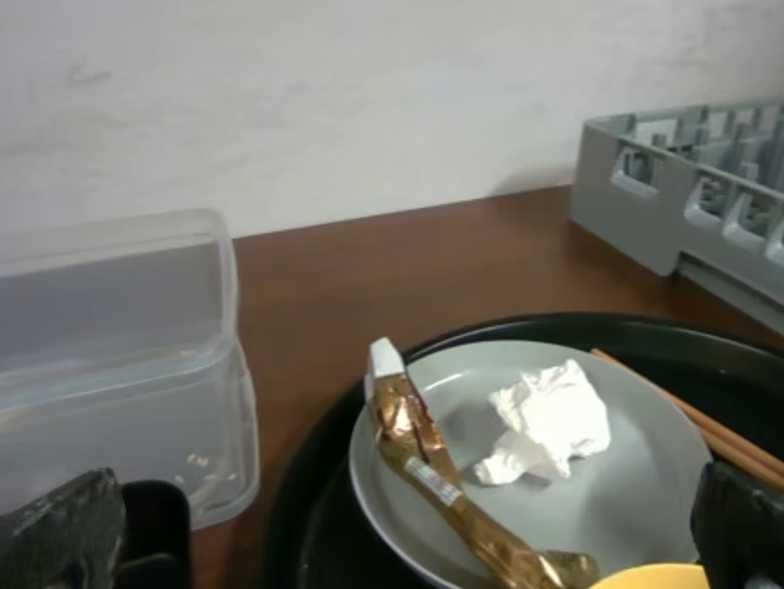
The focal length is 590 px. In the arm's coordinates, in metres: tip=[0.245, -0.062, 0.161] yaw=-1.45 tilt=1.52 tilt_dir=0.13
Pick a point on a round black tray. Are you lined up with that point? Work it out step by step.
Round black tray: pixel (333, 571)
Spot straight below the gripper: below the picture
Error right in the picture ≈ -0.042 m
Error up in the picture ≈ 0.110 m
Picture right, in the arm's axes = (cos(yaw), sin(yaw)) = (cos(-1.45), sin(-1.45)) = (0.121, -0.993)
Picture up, in the arm's axes = (-sin(yaw), cos(yaw)) = (0.993, 0.121)
Move = error right · picture right + error up · picture up = -0.042 · (0.121, -0.993) + 0.110 · (0.993, 0.121) = (0.104, 0.055) m
Target = tip + move = (0.245, -0.062) + (0.104, 0.055) = (0.349, -0.007) m
Length of the move = √(0.104² + 0.055²) = 0.118 m
Lined up (within 0.02 m)? 0.118 ≥ 0.02, so no
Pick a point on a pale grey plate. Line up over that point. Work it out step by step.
Pale grey plate: pixel (611, 514)
Spot straight below the gripper: below the picture
Error right in the picture ≈ 0.097 m
Error up in the picture ≈ 0.141 m
Picture right, in the arm's axes = (cos(yaw), sin(yaw)) = (cos(-1.45), sin(-1.45)) = (0.121, -0.993)
Picture up, in the arm's axes = (-sin(yaw), cos(yaw)) = (0.993, 0.121)
Move = error right · picture right + error up · picture up = 0.097 · (0.121, -0.993) + 0.141 · (0.993, 0.121) = (0.152, -0.079) m
Target = tip + move = (0.245, -0.062) + (0.152, -0.079) = (0.397, -0.141) m
Length of the move = √(0.152² + (-0.079)²) = 0.171 m
Lined up before moving (within 0.02 m)? 0.171 ≥ 0.02, so no
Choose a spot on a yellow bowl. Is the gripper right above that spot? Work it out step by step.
Yellow bowl: pixel (654, 588)
Spot straight below the gripper: below the picture
Error right in the picture ≈ 0.087 m
Error up in the picture ≈ 0.069 m
Picture right, in the arm's axes = (cos(yaw), sin(yaw)) = (cos(-1.45), sin(-1.45)) = (0.121, -0.993)
Picture up, in the arm's axes = (-sin(yaw), cos(yaw)) = (0.993, 0.121)
Move = error right · picture right + error up · picture up = 0.087 · (0.121, -0.993) + 0.069 · (0.993, 0.121) = (0.079, -0.078) m
Target = tip + move = (0.245, -0.062) + (0.079, -0.078) = (0.324, -0.140) m
Length of the move = √(0.079² + (-0.078)²) = 0.111 m
Lined up (within 0.02 m)? 0.111 ≥ 0.02, so no
